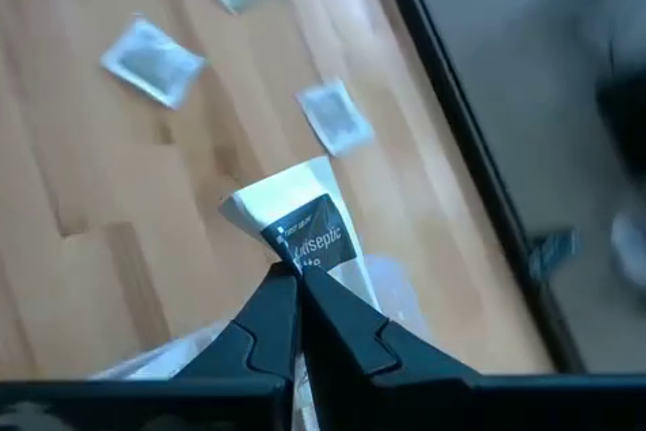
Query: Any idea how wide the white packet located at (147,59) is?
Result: approx. 57 mm
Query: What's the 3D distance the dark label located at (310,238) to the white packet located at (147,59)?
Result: approx. 251 mm
